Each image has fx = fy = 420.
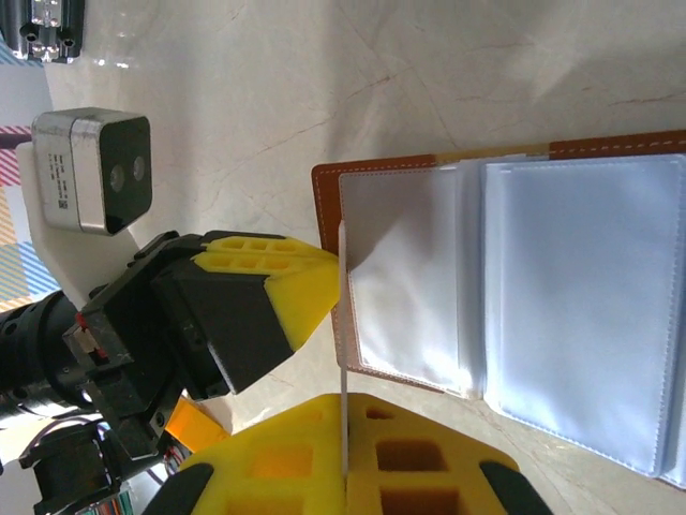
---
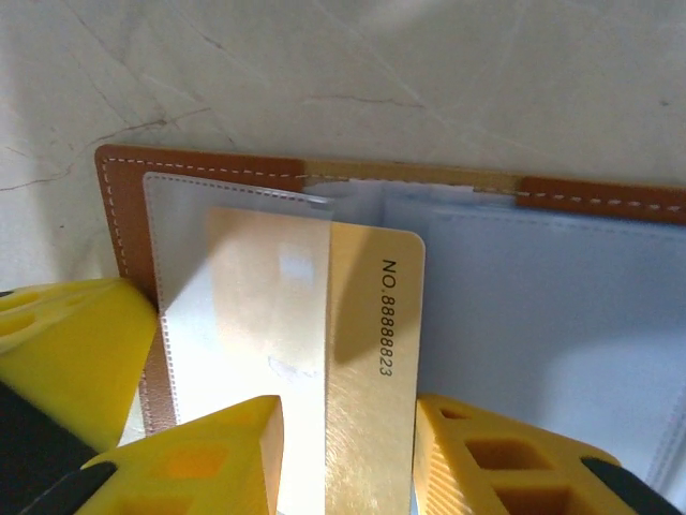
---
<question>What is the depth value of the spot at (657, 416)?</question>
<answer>8.5 centimeters</answer>
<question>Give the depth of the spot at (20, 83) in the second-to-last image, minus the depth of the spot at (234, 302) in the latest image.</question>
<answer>52.8 centimeters</answer>
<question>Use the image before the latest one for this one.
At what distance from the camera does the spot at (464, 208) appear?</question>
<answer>15.7 centimeters</answer>
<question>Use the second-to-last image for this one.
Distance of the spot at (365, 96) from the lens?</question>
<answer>19.1 centimeters</answer>
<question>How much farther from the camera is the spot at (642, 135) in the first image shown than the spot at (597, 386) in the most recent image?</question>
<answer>3.2 centimeters</answer>
